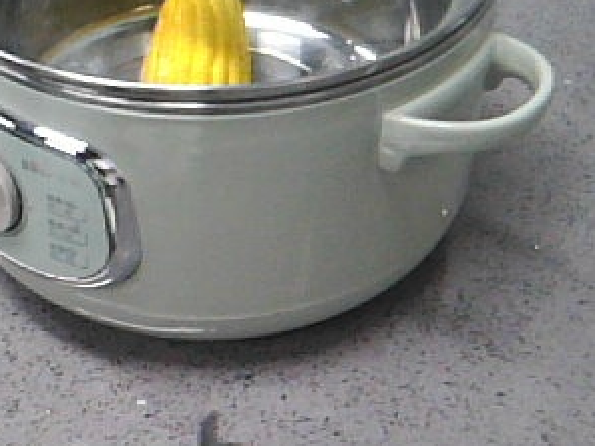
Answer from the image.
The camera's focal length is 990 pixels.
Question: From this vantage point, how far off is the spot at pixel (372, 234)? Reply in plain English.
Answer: 38.9 centimetres, roughly.

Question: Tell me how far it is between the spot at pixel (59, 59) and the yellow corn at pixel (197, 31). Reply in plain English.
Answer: Looks like 8.6 centimetres.

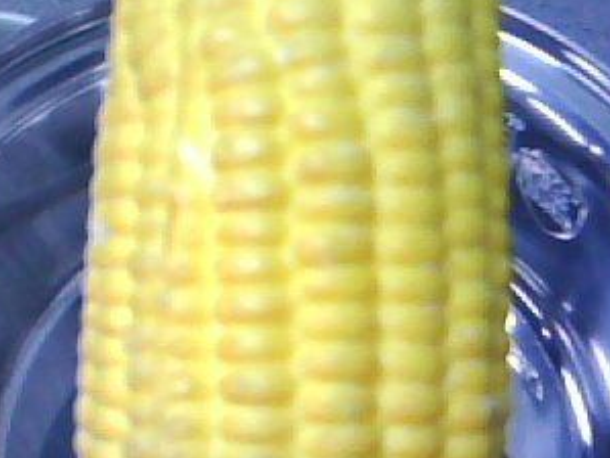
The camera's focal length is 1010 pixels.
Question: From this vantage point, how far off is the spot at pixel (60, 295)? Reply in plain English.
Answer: 33.4 centimetres, roughly.

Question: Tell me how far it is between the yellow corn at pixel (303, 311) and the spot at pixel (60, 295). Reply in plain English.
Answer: Looks like 26.1 centimetres.

